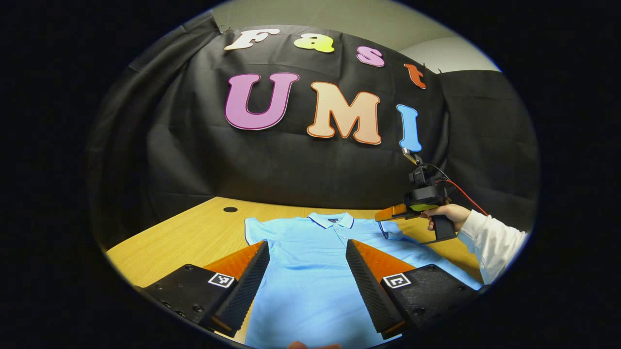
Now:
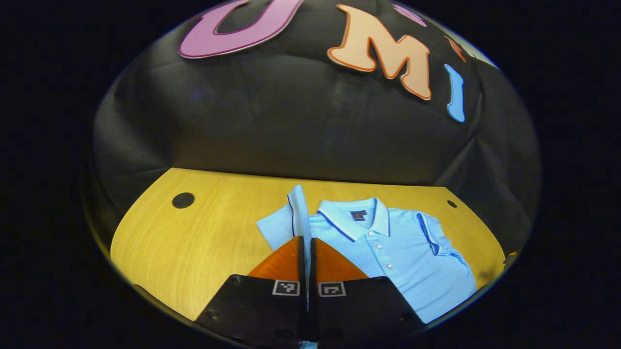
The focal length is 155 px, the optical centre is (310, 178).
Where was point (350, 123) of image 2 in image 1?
[325, 170]
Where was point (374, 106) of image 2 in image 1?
[338, 158]
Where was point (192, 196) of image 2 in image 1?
[236, 208]
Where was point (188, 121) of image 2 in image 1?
[235, 168]
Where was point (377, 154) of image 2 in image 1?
[346, 187]
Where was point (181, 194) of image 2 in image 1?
[228, 207]
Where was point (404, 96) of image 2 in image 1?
[359, 146]
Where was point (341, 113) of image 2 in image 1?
[319, 164]
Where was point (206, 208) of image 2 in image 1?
[245, 213]
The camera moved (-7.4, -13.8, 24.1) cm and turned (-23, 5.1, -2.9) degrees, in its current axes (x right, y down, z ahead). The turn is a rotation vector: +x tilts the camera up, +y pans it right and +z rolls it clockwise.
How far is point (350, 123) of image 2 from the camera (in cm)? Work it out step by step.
Match in image 1: (325, 170)
Lens distortion: too large to triangulate
Estimated depth ≈ 31.7 cm
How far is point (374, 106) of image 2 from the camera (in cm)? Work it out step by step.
Match in image 1: (338, 158)
Lens distortion: too large to triangulate
Estimated depth ≈ 29.7 cm
